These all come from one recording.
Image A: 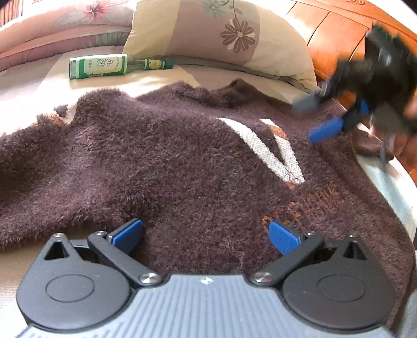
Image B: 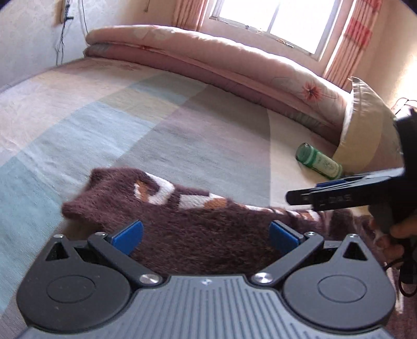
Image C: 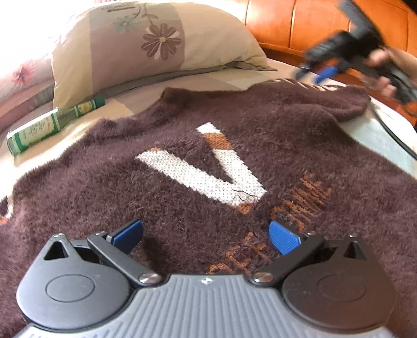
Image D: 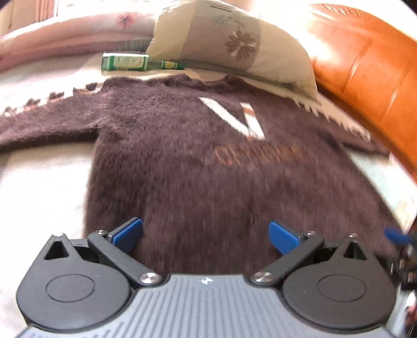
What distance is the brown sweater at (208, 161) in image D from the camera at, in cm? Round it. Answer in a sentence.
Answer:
The image puts the brown sweater at (208, 161) in image D at a depth of 21 centimetres.
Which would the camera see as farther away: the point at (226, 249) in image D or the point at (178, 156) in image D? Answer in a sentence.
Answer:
Seen from the camera, of the point at (226, 249) in image D and the point at (178, 156) in image D the further one is the point at (178, 156) in image D.
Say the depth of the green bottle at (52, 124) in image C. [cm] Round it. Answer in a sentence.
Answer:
In camera coordinates, the green bottle at (52, 124) in image C has a depth of 28 centimetres.
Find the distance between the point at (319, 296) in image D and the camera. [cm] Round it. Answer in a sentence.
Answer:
The camera sees the point at (319, 296) in image D at a depth of 5 centimetres.
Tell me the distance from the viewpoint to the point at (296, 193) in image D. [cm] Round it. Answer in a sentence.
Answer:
The estimated depth of the point at (296, 193) in image D from the camera is 20 centimetres.
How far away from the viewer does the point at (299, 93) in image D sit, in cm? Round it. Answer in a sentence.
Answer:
The z-distance from the camera to the point at (299, 93) in image D is 64 centimetres.
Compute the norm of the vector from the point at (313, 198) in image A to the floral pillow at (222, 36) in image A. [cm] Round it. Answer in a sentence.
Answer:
The actual distance between the point at (313, 198) in image A and the floral pillow at (222, 36) in image A is close to 44 centimetres.
